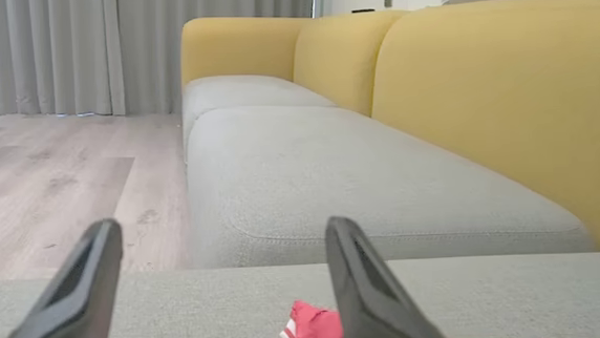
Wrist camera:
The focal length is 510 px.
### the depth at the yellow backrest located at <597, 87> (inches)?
The yellow backrest located at <597, 87> sits about 33.8 inches away.

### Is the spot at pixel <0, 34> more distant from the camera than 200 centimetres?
yep

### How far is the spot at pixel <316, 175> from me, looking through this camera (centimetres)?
Approximately 85.3 centimetres.

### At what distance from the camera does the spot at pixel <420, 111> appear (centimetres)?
144.9 centimetres, roughly.

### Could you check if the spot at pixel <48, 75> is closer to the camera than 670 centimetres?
yep

